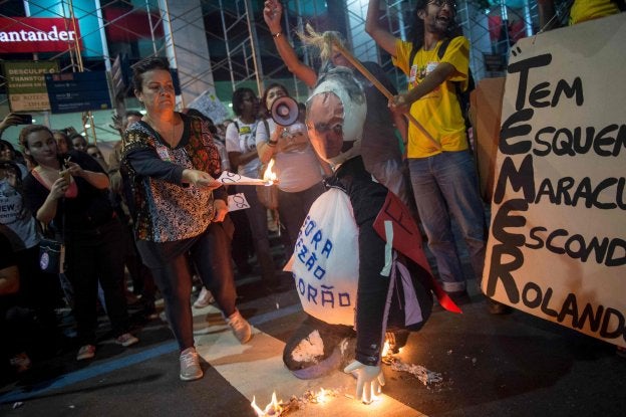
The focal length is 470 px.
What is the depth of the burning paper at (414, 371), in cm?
253.5
